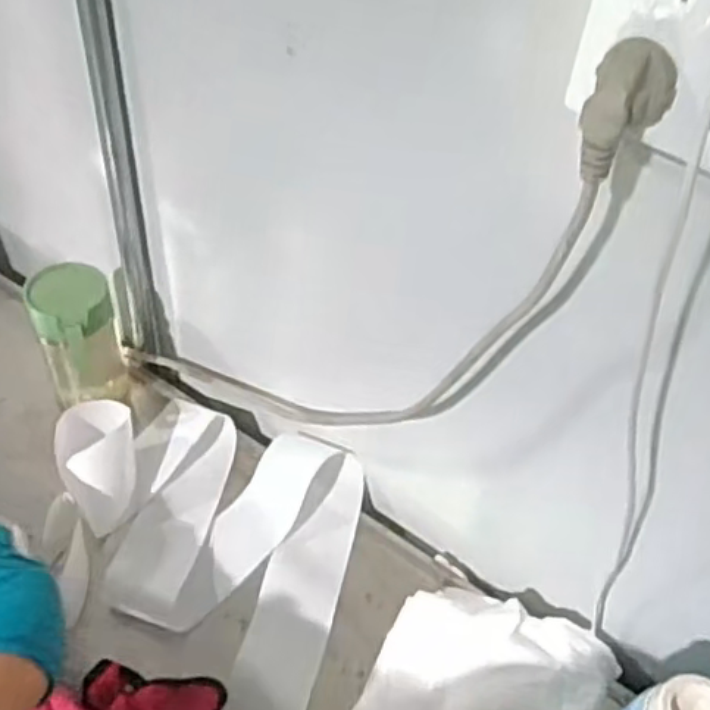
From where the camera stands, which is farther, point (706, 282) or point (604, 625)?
point (604, 625)

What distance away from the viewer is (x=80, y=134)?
71.2cm

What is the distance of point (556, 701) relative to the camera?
58.8 centimetres

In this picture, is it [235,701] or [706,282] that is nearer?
[706,282]

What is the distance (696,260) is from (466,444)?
27.9 cm

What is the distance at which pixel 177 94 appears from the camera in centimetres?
66.3

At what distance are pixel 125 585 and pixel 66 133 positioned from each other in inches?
14.51

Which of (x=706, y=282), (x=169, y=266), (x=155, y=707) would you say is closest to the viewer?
(x=706, y=282)

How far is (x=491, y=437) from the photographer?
657 millimetres

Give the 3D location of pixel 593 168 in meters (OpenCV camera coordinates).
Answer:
(0.108, -0.082, 0.402)

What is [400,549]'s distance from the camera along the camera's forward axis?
0.713 m

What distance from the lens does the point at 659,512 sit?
0.549m

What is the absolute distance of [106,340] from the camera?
0.777 meters

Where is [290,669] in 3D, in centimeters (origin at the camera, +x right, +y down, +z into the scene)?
(-4.9, 24.2, 63.7)

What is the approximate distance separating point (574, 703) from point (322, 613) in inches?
7.99

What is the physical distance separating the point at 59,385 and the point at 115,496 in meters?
0.147

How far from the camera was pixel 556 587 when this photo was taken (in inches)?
26.31

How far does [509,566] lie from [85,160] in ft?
1.568

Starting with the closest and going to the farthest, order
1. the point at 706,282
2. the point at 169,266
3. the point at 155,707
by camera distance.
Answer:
the point at 706,282
the point at 155,707
the point at 169,266

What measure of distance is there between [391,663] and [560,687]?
0.123 meters

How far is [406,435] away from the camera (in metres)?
0.718

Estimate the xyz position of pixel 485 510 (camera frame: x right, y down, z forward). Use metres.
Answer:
(0.108, 0.131, 0.699)
